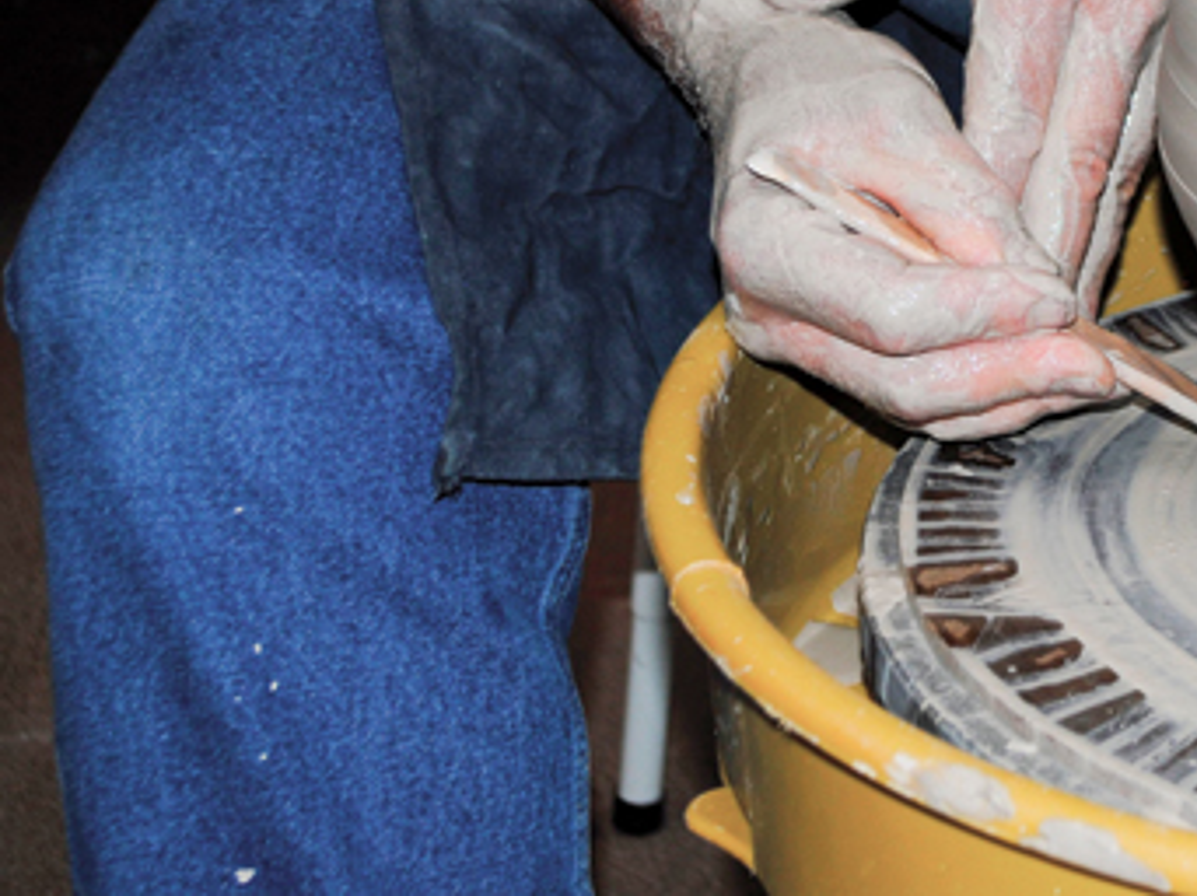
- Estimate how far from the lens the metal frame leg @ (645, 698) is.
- 130.3 centimetres
